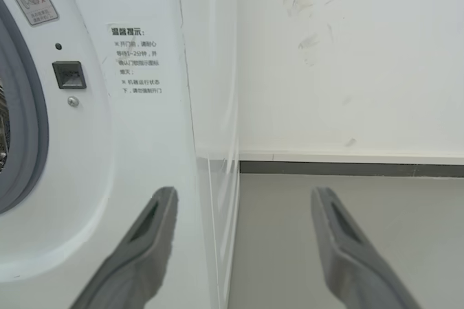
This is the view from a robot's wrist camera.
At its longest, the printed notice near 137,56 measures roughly 4.9 centimeters.
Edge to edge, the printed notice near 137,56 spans 3.3 centimeters.
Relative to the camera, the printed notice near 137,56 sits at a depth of 24.3 centimeters.
